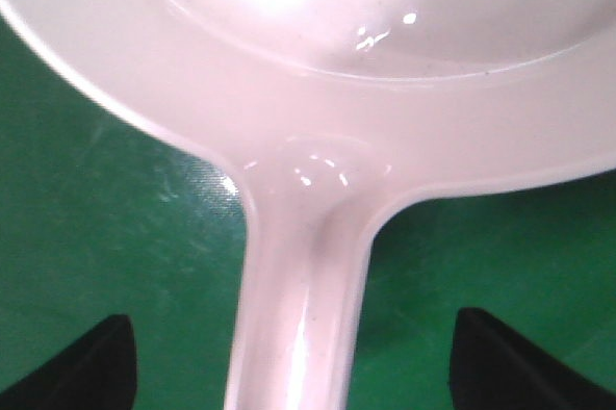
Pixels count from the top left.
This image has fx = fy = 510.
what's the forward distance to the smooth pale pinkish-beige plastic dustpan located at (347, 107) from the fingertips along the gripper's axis Approx. 4.4 cm.
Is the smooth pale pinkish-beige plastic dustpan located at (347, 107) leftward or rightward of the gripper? right
